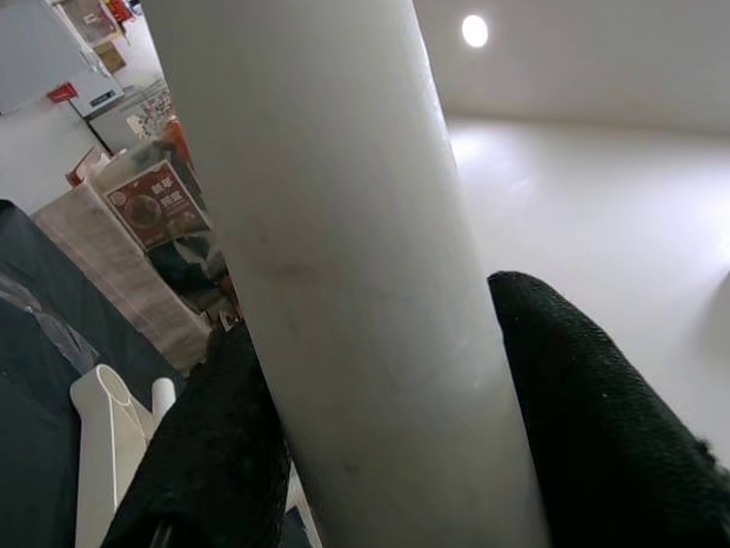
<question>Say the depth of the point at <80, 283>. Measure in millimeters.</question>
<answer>755</answer>
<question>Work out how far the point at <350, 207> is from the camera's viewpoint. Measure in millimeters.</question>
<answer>57</answer>
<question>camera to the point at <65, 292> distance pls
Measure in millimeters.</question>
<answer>677</answer>
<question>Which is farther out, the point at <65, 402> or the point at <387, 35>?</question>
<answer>point at <65, 402></answer>
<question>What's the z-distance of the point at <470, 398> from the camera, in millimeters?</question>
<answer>61</answer>
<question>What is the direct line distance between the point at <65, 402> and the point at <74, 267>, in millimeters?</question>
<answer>351</answer>
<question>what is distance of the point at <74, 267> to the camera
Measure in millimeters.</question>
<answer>772</answer>
